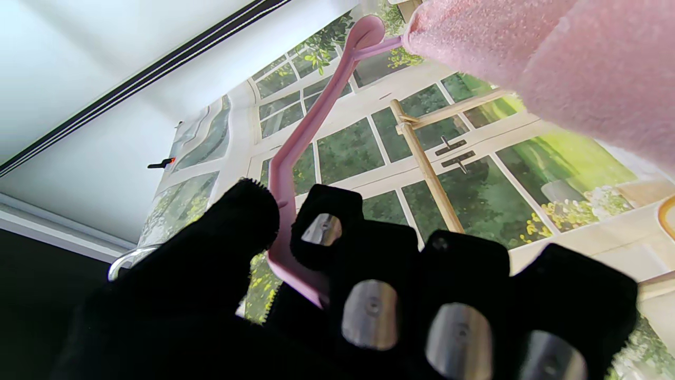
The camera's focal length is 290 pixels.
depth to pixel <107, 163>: 107cm
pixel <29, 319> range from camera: 85cm
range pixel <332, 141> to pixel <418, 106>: 25cm
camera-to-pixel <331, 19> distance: 105cm
